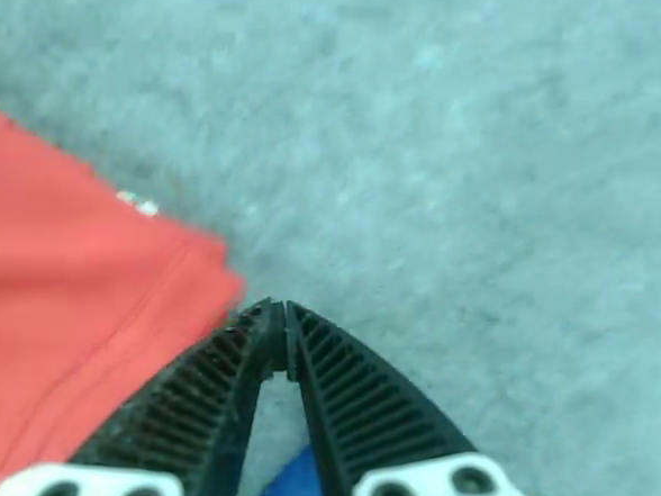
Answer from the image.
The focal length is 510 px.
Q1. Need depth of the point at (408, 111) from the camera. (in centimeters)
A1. Around 15.7 cm.

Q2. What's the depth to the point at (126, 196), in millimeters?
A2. Around 133 mm.

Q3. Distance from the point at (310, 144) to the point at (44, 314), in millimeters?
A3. Around 84 mm.

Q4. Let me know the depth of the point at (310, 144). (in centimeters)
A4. Around 14.9 cm.

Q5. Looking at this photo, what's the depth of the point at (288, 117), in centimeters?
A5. Around 14.6 cm.

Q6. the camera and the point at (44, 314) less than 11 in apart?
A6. Yep.

